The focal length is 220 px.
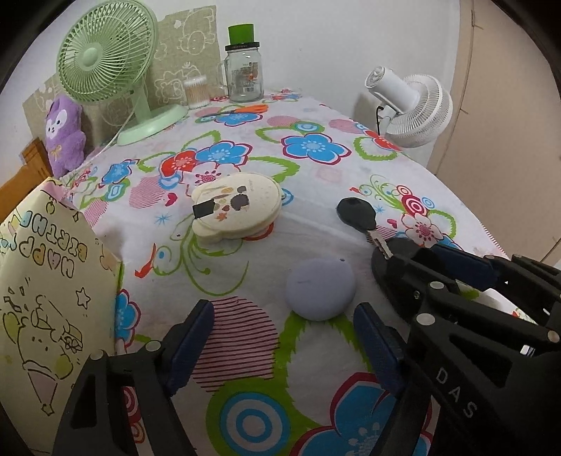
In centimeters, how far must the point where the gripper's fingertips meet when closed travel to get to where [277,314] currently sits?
1.2

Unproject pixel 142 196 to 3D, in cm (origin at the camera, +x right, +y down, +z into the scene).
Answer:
(-15.3, -5.3, 19.4)

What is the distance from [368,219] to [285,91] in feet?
1.48

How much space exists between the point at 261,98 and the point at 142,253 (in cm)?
41.2

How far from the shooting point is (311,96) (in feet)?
1.80

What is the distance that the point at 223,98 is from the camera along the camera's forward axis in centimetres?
42.8

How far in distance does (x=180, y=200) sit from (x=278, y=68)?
52.4 cm

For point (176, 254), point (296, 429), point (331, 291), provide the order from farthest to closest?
point (176, 254)
point (331, 291)
point (296, 429)

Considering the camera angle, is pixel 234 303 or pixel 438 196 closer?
pixel 234 303

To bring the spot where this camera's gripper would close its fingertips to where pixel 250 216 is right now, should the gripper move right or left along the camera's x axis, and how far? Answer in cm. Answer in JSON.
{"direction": "left", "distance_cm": 2.4}

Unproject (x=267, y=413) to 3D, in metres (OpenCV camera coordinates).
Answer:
(-0.008, 0.085, 0.085)

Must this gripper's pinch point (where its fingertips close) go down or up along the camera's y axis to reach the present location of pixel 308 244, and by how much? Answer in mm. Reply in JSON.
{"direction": "up", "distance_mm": 35}

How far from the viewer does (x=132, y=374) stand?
53mm

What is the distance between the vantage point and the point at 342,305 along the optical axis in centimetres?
11.5

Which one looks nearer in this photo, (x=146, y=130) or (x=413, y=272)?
(x=413, y=272)

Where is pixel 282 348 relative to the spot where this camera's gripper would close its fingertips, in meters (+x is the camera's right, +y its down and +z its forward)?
(0.000, 0.021, -0.023)

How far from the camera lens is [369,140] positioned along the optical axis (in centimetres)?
25.4

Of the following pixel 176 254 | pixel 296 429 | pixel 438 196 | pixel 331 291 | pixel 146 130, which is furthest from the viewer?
pixel 146 130

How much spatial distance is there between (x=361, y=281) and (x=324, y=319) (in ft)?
0.12

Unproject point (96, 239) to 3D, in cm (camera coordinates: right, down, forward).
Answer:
(-13.3, -0.4, 11.2)

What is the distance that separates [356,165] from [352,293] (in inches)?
5.98

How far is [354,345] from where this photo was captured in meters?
0.11

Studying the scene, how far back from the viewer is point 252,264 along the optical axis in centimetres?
14.1

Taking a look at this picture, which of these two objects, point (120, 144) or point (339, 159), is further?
point (120, 144)

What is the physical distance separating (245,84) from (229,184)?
12.71 inches

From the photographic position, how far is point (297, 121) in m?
0.29

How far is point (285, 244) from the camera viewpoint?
15.0 cm
